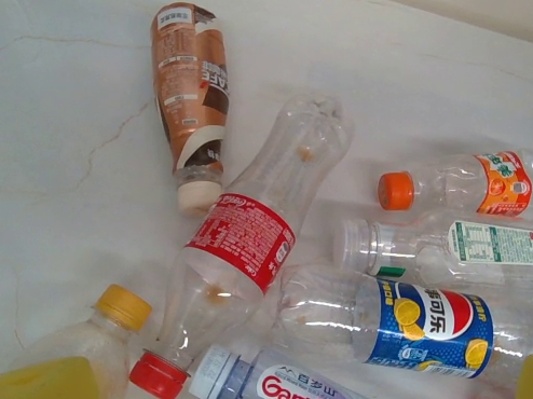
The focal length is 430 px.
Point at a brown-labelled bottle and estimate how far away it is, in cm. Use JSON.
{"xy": [192, 80], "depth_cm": 31.2}
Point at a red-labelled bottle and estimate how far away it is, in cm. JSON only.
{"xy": [240, 247], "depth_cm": 25.7}
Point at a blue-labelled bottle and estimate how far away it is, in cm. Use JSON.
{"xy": [429, 328], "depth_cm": 26.2}
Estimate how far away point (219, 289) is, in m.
0.255
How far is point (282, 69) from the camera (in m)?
0.404
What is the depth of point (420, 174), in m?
0.337
